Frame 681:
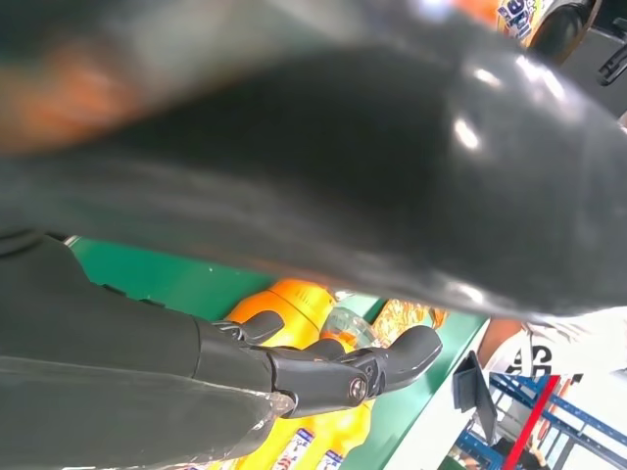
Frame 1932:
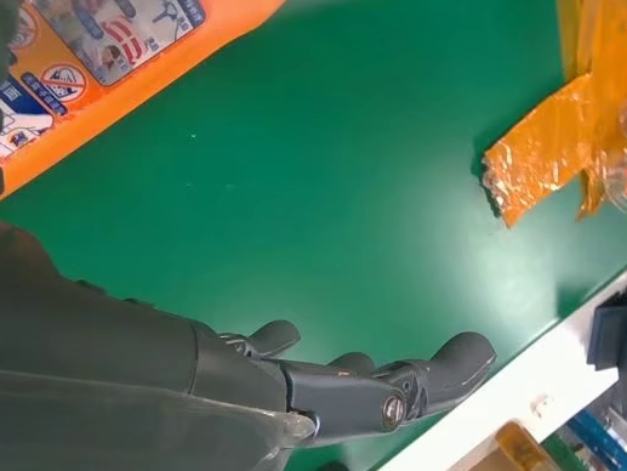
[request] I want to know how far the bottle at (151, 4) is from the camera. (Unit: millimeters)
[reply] 207 mm
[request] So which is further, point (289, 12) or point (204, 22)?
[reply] Point (289, 12)
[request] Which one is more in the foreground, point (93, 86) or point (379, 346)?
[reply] Point (93, 86)
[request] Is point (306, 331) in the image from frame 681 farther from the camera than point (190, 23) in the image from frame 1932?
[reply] Yes
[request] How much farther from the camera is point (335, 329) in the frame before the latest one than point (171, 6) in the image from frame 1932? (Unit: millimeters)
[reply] 216 mm
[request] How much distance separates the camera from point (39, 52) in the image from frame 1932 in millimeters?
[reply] 202 mm
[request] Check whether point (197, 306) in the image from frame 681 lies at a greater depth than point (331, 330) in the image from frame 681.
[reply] No
